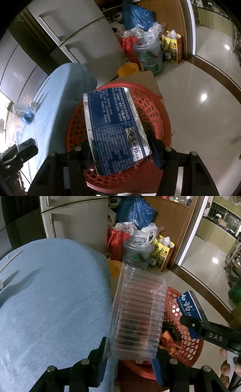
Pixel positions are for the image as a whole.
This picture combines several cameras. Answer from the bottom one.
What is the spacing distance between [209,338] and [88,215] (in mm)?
952

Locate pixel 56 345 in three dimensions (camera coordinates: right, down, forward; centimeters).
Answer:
(-10.1, 7.6, 14.8)

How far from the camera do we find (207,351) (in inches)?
27.22

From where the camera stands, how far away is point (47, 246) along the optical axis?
355 mm

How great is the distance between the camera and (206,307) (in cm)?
97.1

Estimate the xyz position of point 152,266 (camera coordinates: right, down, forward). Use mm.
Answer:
(342, -315, 1222)

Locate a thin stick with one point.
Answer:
(8, 262)

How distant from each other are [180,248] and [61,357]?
133.7 cm

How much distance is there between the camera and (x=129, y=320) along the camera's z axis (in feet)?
0.260

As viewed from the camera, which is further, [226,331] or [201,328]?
[201,328]

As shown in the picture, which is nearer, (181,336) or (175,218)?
(181,336)

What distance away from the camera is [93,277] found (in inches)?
9.44

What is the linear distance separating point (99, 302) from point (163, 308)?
0.136m

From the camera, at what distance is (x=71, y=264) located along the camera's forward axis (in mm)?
270

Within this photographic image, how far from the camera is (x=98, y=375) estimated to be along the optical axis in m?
0.060

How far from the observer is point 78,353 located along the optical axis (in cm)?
14.3

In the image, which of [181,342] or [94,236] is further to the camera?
[94,236]

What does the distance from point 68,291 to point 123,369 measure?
252mm
